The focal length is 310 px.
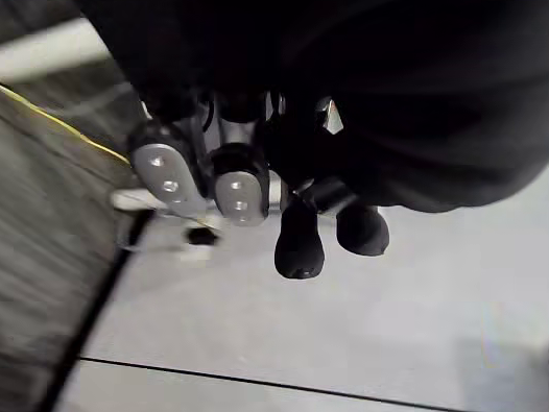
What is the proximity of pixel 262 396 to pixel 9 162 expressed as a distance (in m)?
0.722

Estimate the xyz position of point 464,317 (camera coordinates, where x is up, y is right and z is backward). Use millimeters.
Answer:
(-195, 332, -526)

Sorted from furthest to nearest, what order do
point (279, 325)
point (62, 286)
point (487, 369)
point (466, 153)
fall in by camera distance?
point (62, 286) > point (279, 325) > point (487, 369) > point (466, 153)

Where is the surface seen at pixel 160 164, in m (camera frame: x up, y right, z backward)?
(0.012, -0.032, -0.093)

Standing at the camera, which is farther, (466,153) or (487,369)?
(487,369)

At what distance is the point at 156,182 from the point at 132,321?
27.09 inches

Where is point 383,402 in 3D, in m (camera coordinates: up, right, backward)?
(-0.312, 0.173, -0.476)

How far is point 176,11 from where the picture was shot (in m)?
0.066

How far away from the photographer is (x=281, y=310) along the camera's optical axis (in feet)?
2.022

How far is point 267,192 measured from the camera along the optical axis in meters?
0.101

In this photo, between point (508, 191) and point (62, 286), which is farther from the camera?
point (62, 286)

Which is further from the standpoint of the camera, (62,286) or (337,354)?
(62,286)

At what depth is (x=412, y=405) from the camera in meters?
0.465

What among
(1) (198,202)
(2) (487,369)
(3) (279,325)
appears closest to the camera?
(1) (198,202)

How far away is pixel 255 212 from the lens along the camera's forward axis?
0.355ft

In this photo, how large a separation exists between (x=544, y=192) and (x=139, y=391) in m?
0.907

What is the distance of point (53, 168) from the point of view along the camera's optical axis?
804mm

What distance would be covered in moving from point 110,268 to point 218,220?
1.140 feet

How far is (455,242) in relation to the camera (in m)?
0.621

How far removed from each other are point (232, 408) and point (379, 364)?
10.30 inches

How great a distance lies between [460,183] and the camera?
6.0cm

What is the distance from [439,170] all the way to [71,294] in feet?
3.128

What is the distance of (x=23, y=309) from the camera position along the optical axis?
0.704 meters
